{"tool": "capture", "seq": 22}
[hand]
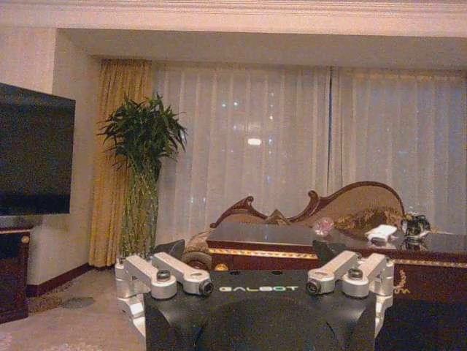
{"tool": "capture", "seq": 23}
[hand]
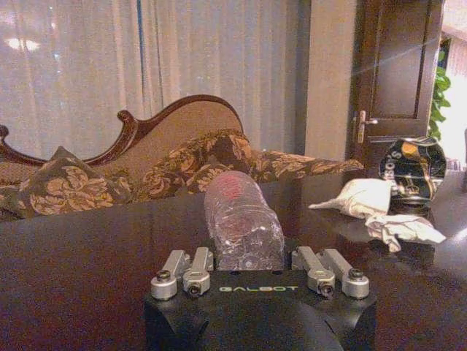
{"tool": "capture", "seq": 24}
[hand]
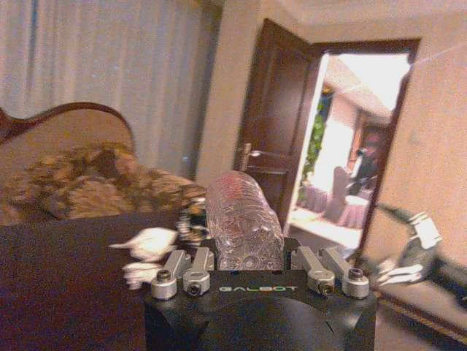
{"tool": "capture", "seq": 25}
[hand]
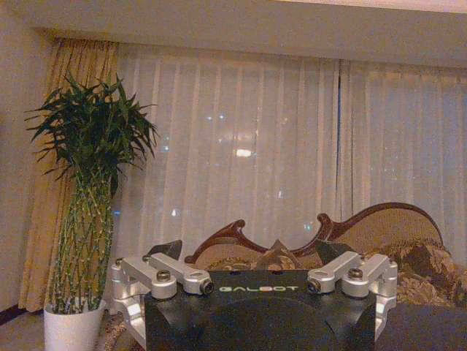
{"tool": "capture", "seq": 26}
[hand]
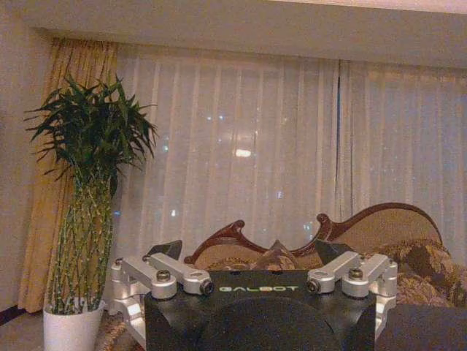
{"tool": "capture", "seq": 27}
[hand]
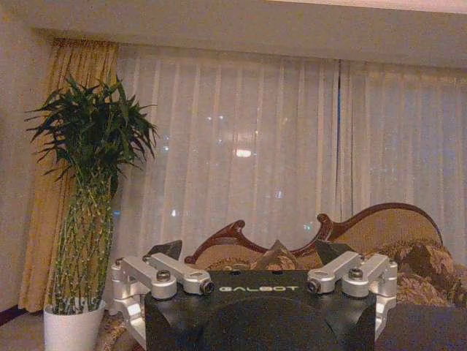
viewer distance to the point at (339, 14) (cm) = 190
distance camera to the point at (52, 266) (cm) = 232
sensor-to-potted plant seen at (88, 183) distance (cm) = 179
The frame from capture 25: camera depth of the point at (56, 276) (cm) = 172
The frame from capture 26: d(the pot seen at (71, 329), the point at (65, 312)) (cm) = 14
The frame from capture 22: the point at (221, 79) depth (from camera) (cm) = 334
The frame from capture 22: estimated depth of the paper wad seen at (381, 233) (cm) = 110
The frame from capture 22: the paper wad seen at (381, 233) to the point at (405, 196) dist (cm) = 249
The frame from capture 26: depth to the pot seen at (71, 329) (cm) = 163
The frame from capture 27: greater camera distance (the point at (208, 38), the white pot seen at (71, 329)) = point at (208, 38)
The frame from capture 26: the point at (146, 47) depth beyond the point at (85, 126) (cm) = 106
